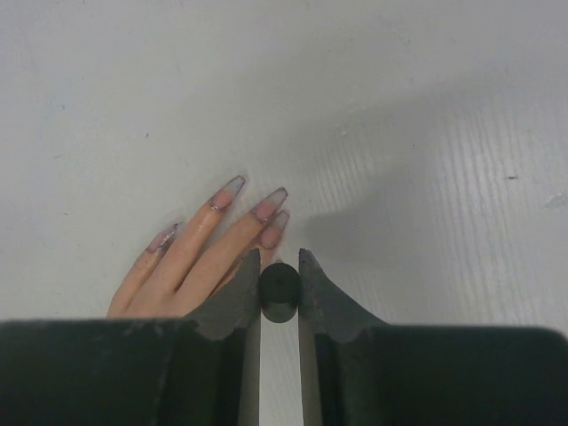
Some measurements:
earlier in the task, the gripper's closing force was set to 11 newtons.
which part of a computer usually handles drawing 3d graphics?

the graphics card, or gpu

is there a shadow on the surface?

yes, there is

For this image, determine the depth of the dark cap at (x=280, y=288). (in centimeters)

11.8

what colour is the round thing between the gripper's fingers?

it's a very dark colour, close to black.

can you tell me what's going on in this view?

a dark gripper comes in from the bottom edge with a small, dark, rounded object between its fingers. a hand with long pointed nails rests on a pale, lightly marked surface to the left. the rest of the surface is mostly bare, with a soft shadow on it.

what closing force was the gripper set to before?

11 newtons

